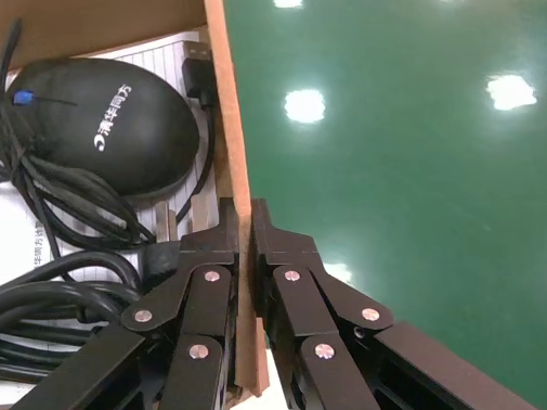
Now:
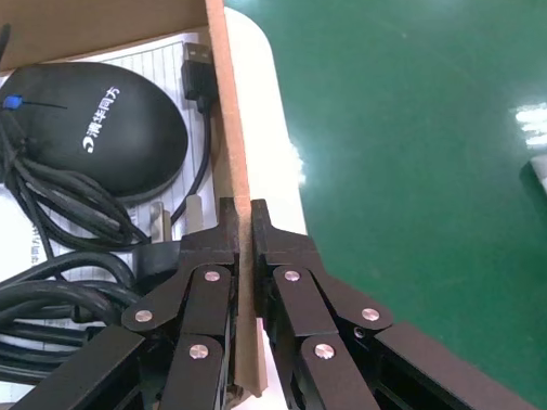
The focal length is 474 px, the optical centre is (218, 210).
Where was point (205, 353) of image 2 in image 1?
on the gripper
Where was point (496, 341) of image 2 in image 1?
out of view
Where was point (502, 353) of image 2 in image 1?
out of view
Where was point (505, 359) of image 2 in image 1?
out of view
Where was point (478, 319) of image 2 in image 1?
out of view
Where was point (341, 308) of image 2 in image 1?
on the gripper
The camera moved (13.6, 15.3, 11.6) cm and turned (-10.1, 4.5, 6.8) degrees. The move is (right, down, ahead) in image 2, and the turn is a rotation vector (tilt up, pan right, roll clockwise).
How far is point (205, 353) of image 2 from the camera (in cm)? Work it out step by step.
Match in image 1: it moves with the camera, so can't triangulate
Estimated depth ≈ 8.8 cm
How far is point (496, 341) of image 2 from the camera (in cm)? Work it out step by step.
Match in image 1: out of view, so can't triangulate
Estimated depth ≈ 75.5 cm
